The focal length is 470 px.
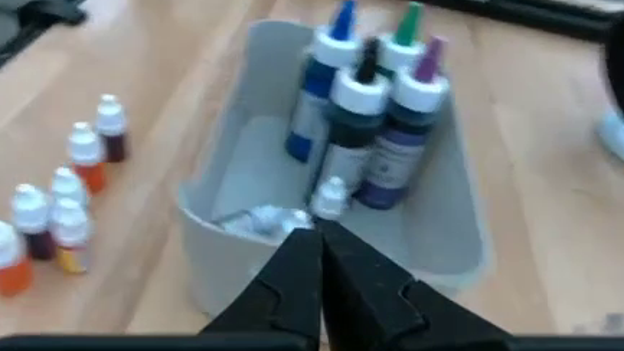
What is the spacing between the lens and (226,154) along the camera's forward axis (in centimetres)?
31.0

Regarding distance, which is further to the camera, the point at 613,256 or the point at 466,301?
the point at 613,256

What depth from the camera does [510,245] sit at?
32.7 cm

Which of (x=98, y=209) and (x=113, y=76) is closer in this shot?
(x=98, y=209)

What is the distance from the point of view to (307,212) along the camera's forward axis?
0.30 m

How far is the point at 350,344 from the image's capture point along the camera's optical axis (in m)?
0.08

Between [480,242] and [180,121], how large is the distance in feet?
0.77

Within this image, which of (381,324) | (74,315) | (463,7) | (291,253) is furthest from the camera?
(463,7)

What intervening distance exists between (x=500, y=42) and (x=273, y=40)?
1.162ft

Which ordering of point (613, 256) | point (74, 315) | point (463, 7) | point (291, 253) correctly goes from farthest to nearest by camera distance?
point (463, 7), point (613, 256), point (74, 315), point (291, 253)

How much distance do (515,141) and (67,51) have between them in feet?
1.30

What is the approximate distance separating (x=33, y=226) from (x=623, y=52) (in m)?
0.46

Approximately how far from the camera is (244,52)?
31.0 cm

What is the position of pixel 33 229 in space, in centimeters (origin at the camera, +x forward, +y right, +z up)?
(22.6, -14.0, -2.7)

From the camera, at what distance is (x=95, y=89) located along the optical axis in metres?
0.36

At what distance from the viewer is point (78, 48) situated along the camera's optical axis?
39.0 centimetres

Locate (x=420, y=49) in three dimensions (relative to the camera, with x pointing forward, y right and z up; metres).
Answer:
(0.295, 0.066, 0.078)

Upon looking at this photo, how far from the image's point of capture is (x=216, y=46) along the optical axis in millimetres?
436

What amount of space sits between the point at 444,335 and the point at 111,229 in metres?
0.25

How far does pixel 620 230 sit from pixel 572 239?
47mm

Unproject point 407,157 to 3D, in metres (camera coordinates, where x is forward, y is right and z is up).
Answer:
(0.291, 0.057, 0.011)

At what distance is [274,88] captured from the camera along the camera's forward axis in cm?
35.0

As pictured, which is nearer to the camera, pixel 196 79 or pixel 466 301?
pixel 466 301
